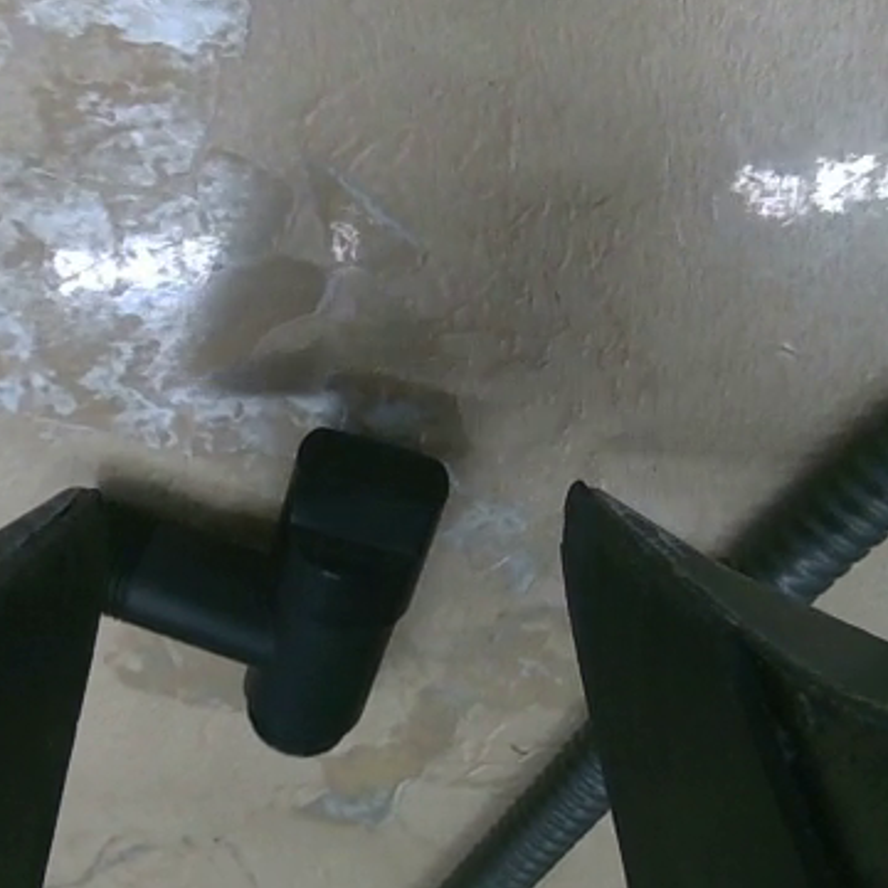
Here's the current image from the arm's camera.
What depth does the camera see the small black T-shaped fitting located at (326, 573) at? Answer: Seen from the camera, the small black T-shaped fitting located at (326, 573) lies at a depth of 0.152 m.
